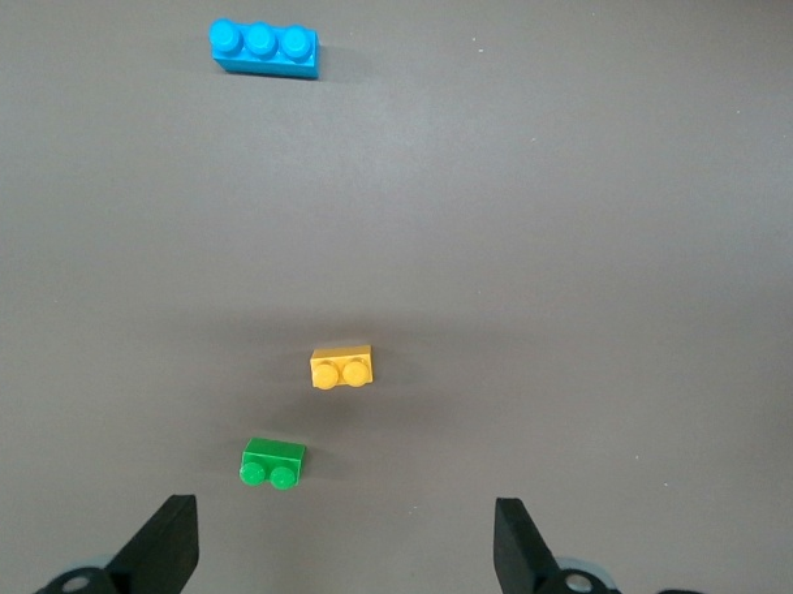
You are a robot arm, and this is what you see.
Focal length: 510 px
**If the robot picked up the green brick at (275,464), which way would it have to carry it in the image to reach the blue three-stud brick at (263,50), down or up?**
Up.

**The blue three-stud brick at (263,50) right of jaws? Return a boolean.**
False

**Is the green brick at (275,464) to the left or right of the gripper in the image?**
Left.

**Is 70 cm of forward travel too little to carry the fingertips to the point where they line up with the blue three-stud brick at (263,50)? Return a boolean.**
False

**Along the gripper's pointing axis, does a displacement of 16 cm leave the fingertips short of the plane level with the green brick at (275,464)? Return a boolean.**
True

